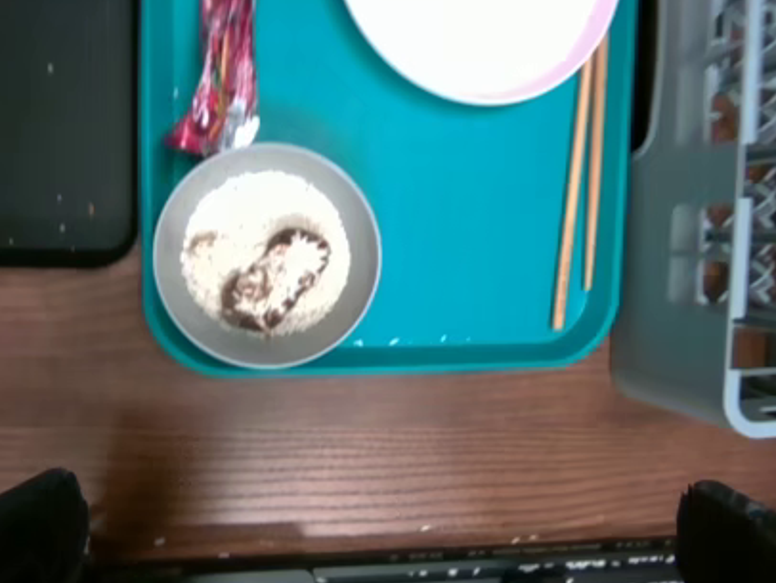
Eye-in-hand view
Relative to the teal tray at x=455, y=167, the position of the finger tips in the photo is lower.
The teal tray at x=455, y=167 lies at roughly 15.7 inches from the camera.
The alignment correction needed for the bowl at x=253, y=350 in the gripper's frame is 2.8 inches to the left and 4.4 inches down.
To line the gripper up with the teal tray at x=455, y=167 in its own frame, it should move 1.8 inches to the right and 1.4 inches down.
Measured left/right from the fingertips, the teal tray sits 1.8 inches to the right.
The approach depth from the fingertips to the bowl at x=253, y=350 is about 8.8 inches.
